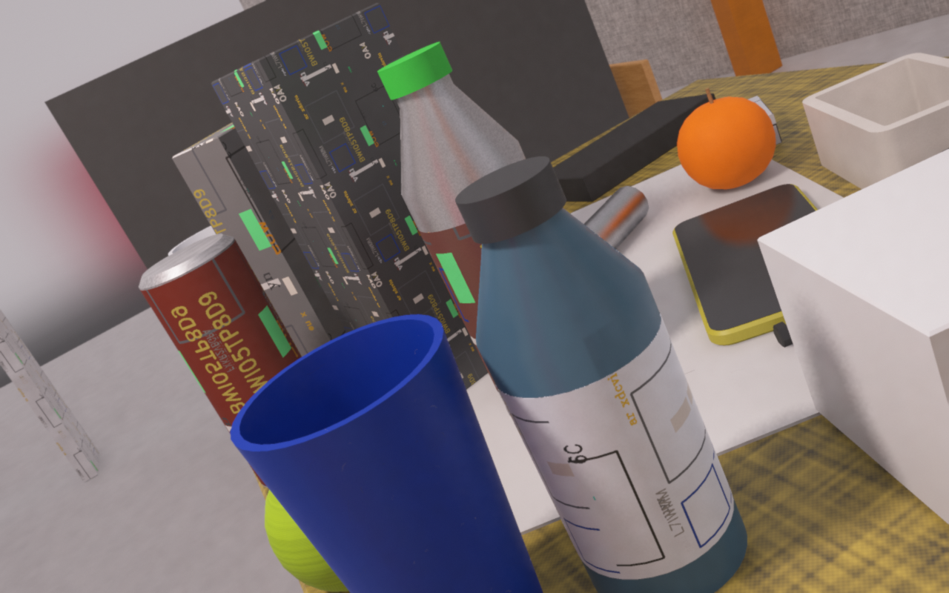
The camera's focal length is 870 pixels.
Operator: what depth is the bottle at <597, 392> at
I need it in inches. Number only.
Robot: 9.7
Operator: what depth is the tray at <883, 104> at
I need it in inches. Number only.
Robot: 21.3
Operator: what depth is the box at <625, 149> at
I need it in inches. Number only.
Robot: 27.7
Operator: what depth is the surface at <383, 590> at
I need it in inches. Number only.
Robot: 10.1
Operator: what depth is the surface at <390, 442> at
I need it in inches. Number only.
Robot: 9.3
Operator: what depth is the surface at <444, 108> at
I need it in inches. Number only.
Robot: 14.6
